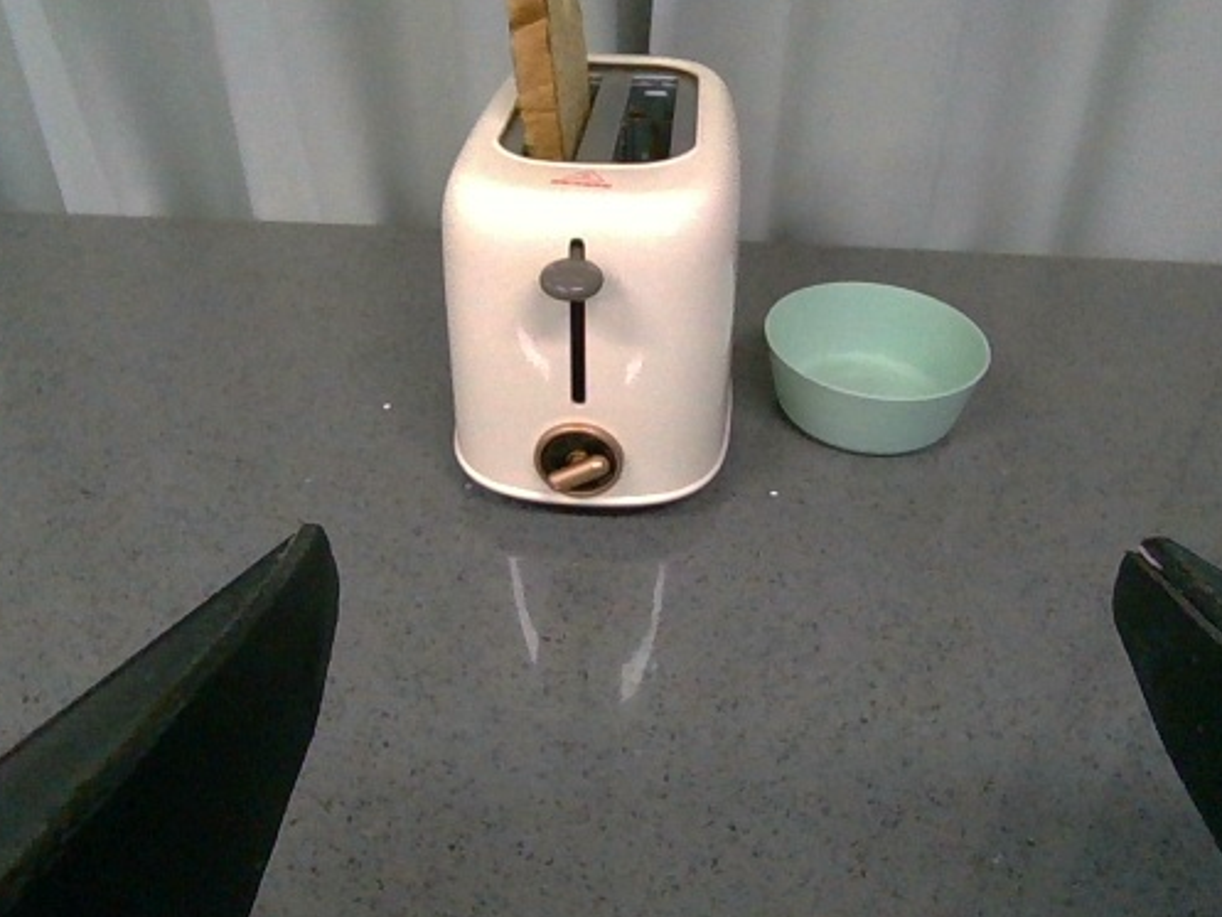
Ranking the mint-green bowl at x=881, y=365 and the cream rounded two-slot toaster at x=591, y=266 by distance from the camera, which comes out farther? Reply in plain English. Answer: The mint-green bowl is more distant.
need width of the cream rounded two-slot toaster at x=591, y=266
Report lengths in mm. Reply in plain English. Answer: Best guess: 120 millimetres.
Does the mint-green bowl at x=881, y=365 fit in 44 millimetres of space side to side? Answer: No
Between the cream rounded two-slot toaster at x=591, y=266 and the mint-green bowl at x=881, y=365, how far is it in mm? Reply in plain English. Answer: I'd say 255 millimetres.
